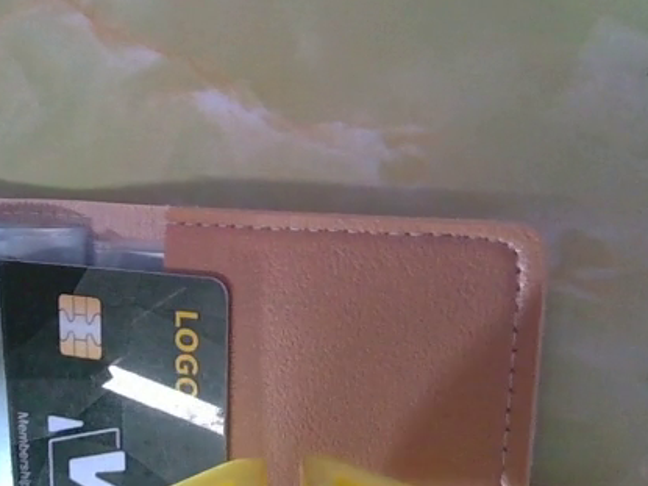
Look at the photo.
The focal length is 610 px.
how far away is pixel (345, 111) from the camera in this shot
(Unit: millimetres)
98 millimetres
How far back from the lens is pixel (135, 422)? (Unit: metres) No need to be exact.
0.11 metres
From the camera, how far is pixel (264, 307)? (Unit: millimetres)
103 millimetres
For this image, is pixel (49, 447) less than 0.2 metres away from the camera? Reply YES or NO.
YES
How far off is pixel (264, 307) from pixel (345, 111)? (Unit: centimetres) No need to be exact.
4 centimetres
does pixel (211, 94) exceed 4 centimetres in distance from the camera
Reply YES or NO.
YES
